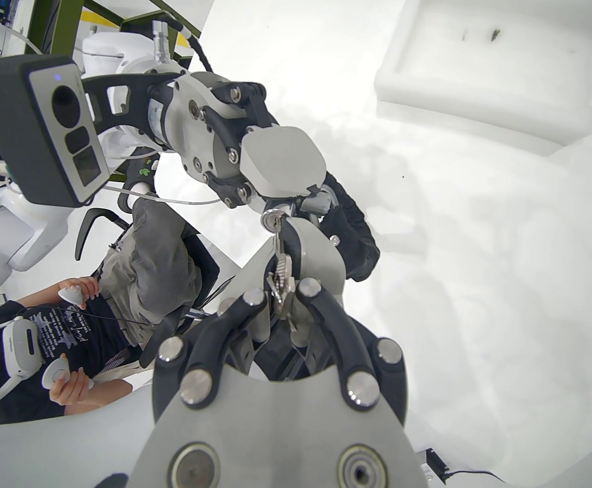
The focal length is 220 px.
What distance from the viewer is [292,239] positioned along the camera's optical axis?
0.103 m

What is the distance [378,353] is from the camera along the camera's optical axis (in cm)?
6.8

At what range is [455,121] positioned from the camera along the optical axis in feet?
0.962

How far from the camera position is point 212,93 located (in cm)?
13.3

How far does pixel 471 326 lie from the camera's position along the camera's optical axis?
0.299 m

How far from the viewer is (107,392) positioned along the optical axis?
2.154 ft

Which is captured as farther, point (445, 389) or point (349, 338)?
point (445, 389)

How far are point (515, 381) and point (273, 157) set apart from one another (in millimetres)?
442

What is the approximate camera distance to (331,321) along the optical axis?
0.075 meters

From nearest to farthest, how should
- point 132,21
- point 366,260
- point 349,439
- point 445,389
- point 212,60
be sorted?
point 349,439, point 366,260, point 445,389, point 212,60, point 132,21

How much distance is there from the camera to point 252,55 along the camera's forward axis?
429mm

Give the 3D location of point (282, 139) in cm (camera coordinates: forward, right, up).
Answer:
(13.2, -0.4, 5.6)

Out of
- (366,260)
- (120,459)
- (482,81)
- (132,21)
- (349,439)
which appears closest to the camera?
(349,439)

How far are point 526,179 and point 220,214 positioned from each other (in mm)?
522

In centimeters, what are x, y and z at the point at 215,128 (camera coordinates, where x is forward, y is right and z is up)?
(12.9, -4.4, 6.2)

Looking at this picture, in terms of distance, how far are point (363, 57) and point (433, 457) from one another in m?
1.454

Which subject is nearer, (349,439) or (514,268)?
(349,439)

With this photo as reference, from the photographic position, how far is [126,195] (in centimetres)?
75.0

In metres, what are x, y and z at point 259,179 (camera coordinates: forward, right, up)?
(0.117, -0.016, 0.028)

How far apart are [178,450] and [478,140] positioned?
408 mm

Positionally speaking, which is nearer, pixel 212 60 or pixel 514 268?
pixel 514 268

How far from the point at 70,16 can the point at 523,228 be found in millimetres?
1112

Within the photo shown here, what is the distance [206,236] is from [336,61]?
0.435 m
